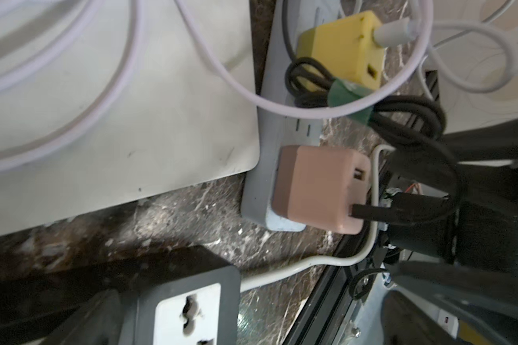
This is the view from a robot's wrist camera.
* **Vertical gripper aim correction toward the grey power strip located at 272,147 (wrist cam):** up
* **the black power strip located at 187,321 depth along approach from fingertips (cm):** 1.7
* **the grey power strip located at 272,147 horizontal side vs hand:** right
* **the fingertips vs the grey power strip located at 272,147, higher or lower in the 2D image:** lower
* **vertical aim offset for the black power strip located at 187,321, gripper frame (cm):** 3.4 down
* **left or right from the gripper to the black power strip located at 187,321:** left
